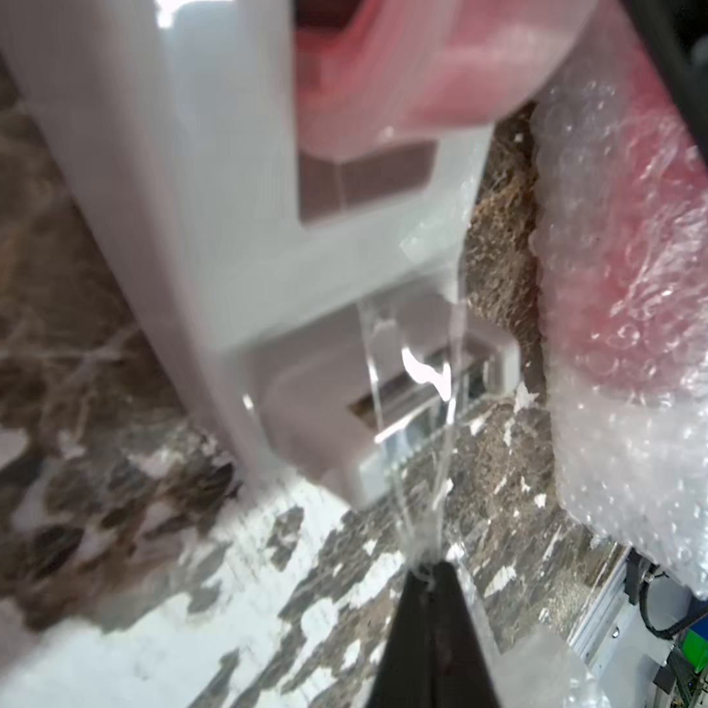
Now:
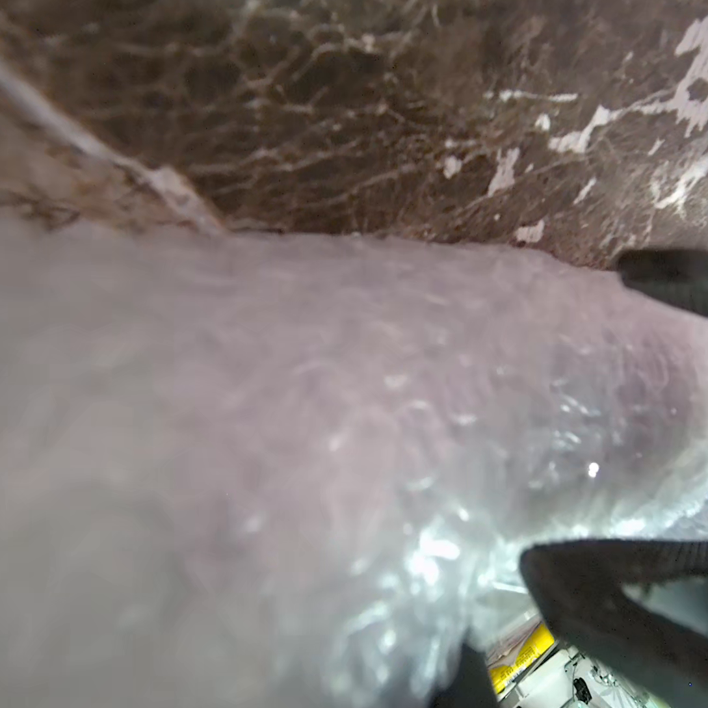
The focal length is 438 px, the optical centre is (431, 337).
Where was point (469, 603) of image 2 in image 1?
moved
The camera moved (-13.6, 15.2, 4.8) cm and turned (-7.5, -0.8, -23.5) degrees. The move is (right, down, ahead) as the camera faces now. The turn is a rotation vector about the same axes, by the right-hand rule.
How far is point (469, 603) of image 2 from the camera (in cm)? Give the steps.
Match in image 1: it moved, so can't triangulate
Depth: about 6.6 cm
